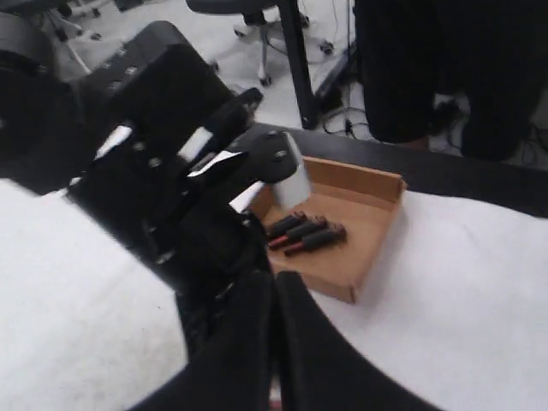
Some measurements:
Of the surface at x=485, y=297 and the surface at x=391, y=122, which is a longer way from the camera? Use a full sentence. Answer: Comparing how far the surface at x=485, y=297 and the surface at x=391, y=122 are from the camera, the farther is the surface at x=391, y=122.
Tell me the distance between the camera and the surface at x=315, y=282. Use a full sentence. Answer: From the lens, the surface at x=315, y=282 is about 428 millimeters away.
In this image, is the surface at x=23, y=134 over 100 millimeters away from the camera? Answer: Yes
What is the Euclidean distance between the surface at x=116, y=154 and the surface at x=315, y=282? Use a full sentence. Answer: The Euclidean distance from the surface at x=116, y=154 to the surface at x=315, y=282 measures 257 millimeters.
